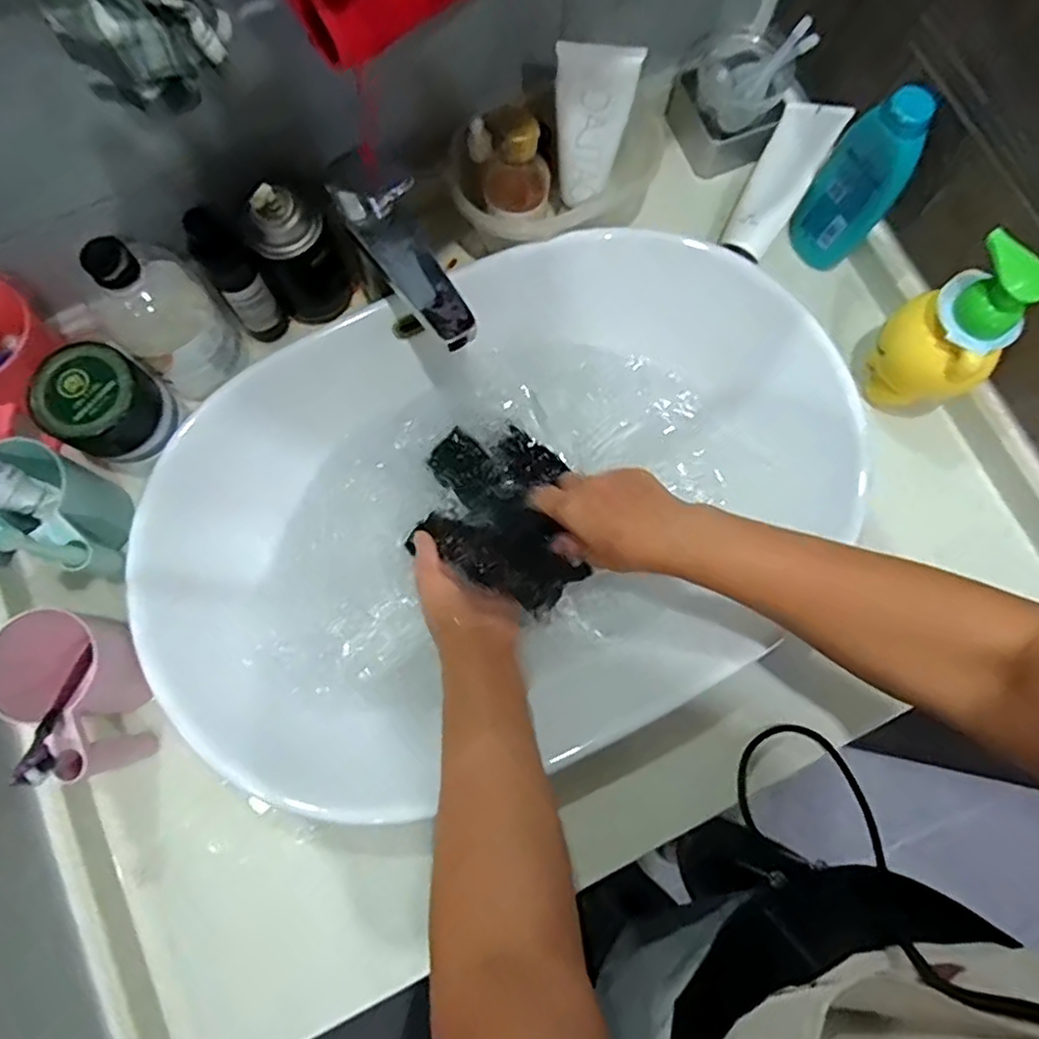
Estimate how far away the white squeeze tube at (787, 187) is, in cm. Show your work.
Endpoints: (823, 104), (733, 250)
Real size ~ 15.5 cm
Apparent size = sqrt((823 - 733)**2 + (250 - 104)**2) = 172 px
Focal length ~ 670 px
Distance = focal length * real size / apparent size = 670 * 15.5 / 172 = 60.4 cm
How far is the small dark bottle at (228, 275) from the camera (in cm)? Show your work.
Endpoints: (188, 211), (282, 337)
Real size ~ 12.6 cm
Apparent size = sqrt((282 - 188)**2 + (337 - 211)**2) = 157 px
Distance = focal length * real size / apparent size = 670 * 12.6 / 157 = 53.8 cm
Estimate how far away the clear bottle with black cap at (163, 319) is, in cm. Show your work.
Endpoints: (87, 243), (229, 379)
Real size ~ 15.2 cm
Apparent size = sqrt((229 - 87)**2 + (379 - 243)**2) = 197 px
Distance = focal length * real size / apparent size = 670 * 15.2 / 197 = 51.7 cm
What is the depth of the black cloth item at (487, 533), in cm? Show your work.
Endpoints: (455, 427), (537, 616)
Real size ~ 18.4 cm
Apparent size = sqrt((537 - 455)**2 + (616 - 427)**2) = 206 px
Distance = focal length * real size / apparent size = 670 * 18.4 / 206 = 59.8 cm
